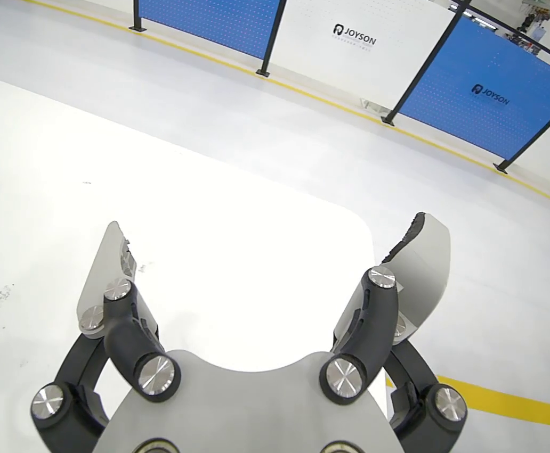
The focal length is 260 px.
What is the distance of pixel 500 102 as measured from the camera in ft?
7.83

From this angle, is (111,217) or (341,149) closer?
(111,217)

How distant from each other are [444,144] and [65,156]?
3383 mm

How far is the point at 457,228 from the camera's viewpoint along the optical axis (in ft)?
6.06

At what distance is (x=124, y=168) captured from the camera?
367mm

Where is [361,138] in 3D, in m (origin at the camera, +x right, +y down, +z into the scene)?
(0.738, -0.780, 2.270)

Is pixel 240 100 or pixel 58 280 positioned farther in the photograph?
pixel 240 100

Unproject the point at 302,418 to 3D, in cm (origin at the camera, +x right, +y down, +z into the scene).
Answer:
(0.5, 3.9, 5.4)

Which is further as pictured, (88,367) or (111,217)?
(111,217)

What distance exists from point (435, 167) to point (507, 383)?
1.75 metres

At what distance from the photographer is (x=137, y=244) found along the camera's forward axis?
303 mm

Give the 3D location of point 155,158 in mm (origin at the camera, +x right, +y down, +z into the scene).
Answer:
(-200, -108, 399)

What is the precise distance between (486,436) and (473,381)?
201 mm

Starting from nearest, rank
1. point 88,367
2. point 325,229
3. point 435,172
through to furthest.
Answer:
point 88,367 < point 325,229 < point 435,172

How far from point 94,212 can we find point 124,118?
152.3cm

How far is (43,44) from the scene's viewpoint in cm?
172.0

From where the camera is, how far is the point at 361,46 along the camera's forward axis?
2229mm

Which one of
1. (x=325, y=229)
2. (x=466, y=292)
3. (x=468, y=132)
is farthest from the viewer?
(x=468, y=132)

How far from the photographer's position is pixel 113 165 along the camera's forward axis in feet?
1.19

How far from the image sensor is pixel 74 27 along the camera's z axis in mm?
2033

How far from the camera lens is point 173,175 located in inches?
15.22

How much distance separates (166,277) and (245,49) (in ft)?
9.22

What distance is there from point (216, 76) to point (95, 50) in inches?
39.32
